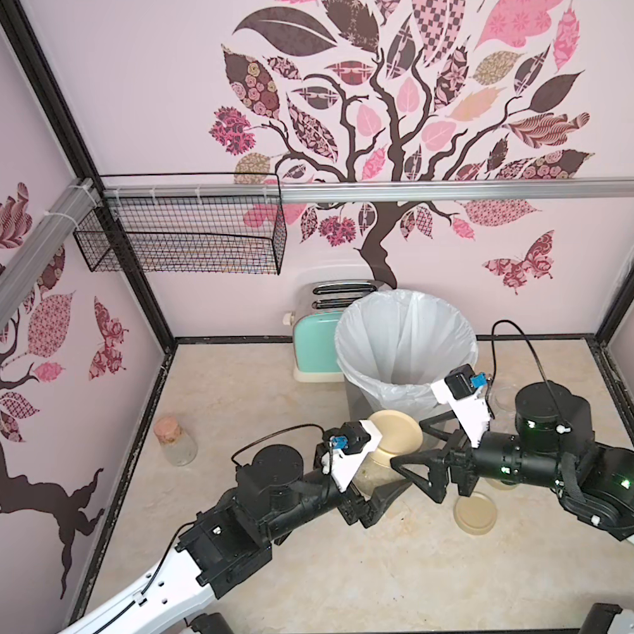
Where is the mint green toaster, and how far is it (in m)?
(315, 327), 1.025 m
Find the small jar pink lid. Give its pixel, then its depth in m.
(177, 443), 0.938 m
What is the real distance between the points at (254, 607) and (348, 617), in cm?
17.0
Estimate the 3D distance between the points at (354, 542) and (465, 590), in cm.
22.3
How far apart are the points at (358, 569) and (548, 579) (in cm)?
35.2
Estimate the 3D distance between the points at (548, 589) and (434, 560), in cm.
21.0
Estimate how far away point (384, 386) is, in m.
0.78
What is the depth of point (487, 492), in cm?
95.0
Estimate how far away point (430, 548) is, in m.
0.88
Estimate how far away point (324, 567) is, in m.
0.87
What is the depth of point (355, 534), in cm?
90.8
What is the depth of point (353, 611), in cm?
81.6
